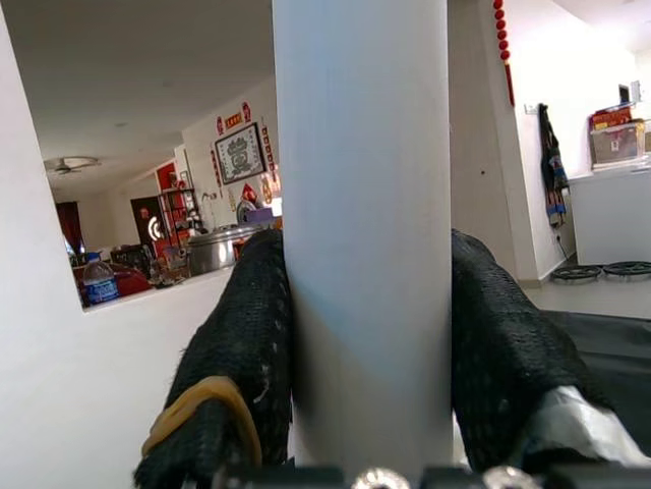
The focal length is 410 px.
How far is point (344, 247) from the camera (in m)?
0.067
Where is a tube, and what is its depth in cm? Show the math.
Pixel: (361, 203)
Edges: (283, 240), (449, 238)
Span in pixels = sqrt((449 - 283)^2 + (240 - 238)^2) = 166 px
Real span: about 2.9 cm
Distance = focal length * real span / span in pixels = 410 * 2.9 / 166 = 7.2 cm
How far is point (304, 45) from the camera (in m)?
0.066
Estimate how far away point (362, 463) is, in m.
0.073
